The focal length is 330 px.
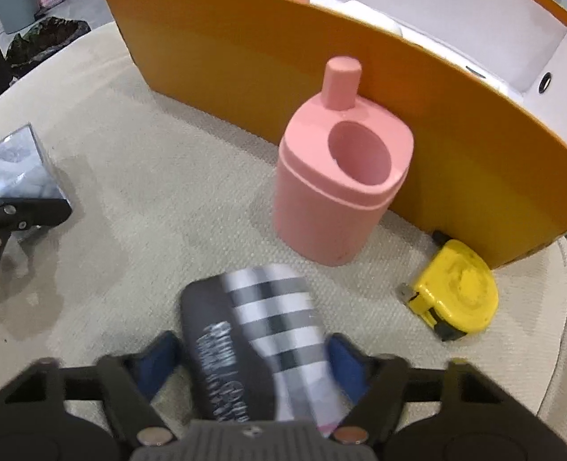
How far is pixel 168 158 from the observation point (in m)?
0.209

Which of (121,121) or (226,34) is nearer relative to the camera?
(226,34)

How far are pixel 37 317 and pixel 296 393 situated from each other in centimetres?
15.1

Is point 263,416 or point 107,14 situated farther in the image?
point 107,14

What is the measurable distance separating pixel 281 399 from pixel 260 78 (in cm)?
15.7

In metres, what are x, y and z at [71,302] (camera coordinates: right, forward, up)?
(-0.117, 0.155, -0.038)

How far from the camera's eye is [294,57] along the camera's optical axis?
14.4cm

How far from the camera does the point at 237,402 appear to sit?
0.102 m

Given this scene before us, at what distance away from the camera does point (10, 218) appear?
0.133m

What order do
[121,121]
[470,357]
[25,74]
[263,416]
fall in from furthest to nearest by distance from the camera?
[25,74] → [121,121] → [470,357] → [263,416]

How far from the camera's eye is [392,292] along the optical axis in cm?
17.8

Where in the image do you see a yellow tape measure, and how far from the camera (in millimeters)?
[459,295], 161 millimeters

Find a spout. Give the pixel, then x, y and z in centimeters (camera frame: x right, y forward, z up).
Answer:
(341,85), at (2.5, 12.8, 6.0)

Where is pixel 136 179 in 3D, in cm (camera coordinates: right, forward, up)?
(-9.3, 19.8, 3.4)

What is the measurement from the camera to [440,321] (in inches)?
6.31

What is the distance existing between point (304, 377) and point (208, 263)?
89 mm

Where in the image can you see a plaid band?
(254, 330)

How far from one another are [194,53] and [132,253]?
125 millimetres

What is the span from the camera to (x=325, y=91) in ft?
0.437

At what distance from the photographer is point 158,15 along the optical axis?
157 mm
